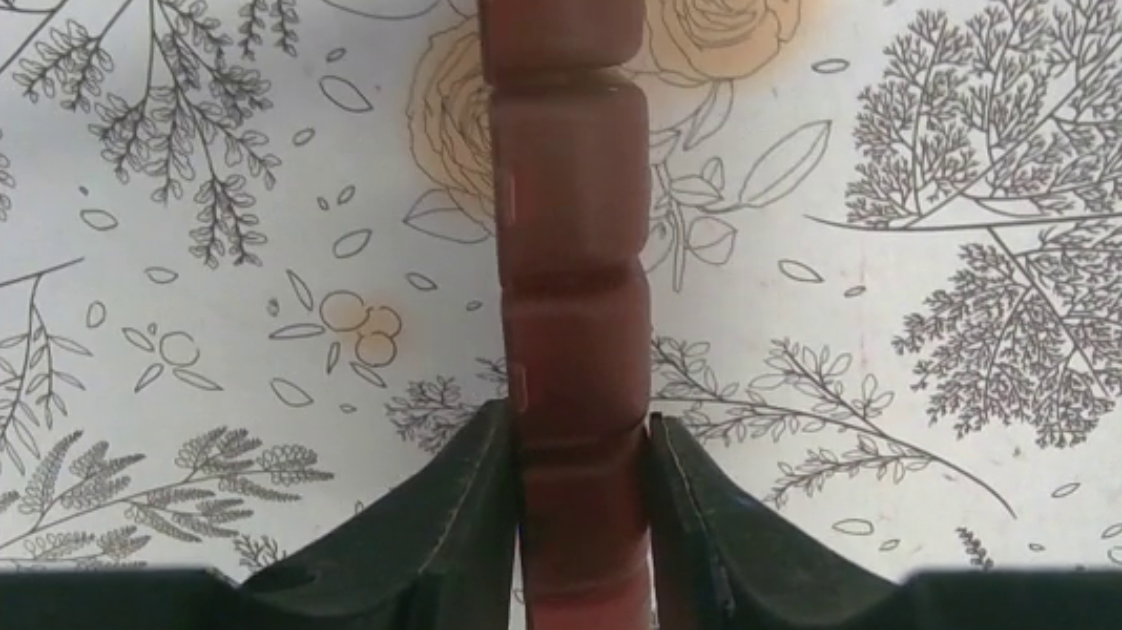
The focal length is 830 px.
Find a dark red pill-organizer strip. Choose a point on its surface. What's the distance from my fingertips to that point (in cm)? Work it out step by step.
Where the fingertips would meet: at (585, 430), depth ≈ 14.9 cm
Dark red pill-organizer strip: at (557, 177), depth ≈ 11.2 cm
Ahead = object depth - fingertip depth = 11.2 - 14.9 = -3.7 cm
Right of the fingertips ≈ -0.3 cm
Down from the fingertips ≈ -3.9 cm
Total distance = √(ahead² + right² + down²) = √((-3.7)² + (-0.3)² + (-3.9)²) = 5.4 cm
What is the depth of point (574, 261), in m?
0.117
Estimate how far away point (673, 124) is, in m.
0.146
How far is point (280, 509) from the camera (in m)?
0.181
